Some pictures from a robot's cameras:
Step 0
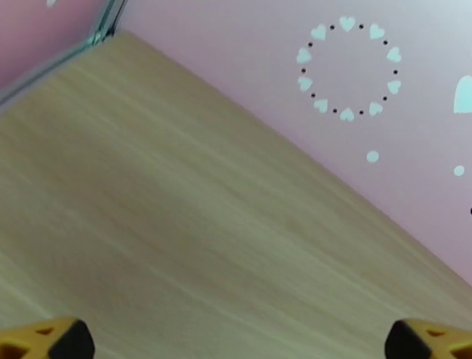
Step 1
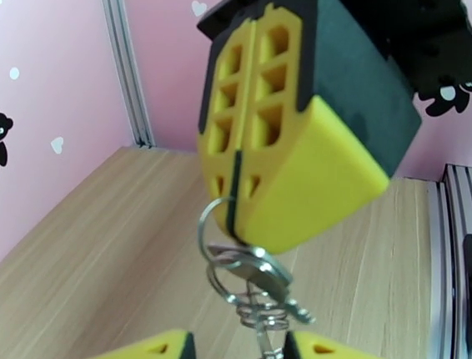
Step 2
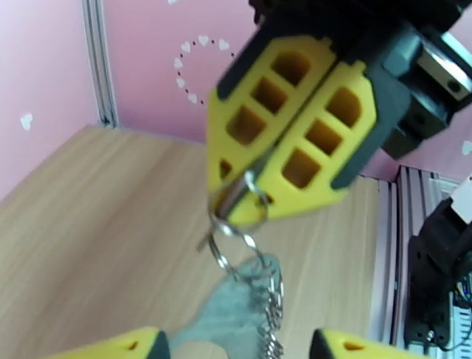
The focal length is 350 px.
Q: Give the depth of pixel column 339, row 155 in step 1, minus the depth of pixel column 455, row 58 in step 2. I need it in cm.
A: -2.7 cm.
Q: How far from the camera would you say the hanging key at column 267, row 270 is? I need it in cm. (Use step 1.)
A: 8.5 cm.
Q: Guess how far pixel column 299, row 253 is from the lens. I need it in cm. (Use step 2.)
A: 50.9 cm.
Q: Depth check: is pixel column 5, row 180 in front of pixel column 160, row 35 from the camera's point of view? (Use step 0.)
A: Yep.
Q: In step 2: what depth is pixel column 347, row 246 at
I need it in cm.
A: 51.5 cm.
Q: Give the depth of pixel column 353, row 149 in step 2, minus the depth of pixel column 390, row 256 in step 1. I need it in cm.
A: -35.2 cm.
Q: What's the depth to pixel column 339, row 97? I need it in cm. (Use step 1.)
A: 7.6 cm.
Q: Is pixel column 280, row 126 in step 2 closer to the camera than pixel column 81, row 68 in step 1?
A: Yep.
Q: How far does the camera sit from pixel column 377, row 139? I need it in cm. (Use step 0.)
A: 55.8 cm.
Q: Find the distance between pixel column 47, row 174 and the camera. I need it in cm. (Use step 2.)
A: 67.0 cm.
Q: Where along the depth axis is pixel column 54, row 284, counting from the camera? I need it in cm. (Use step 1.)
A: 48.5 cm.
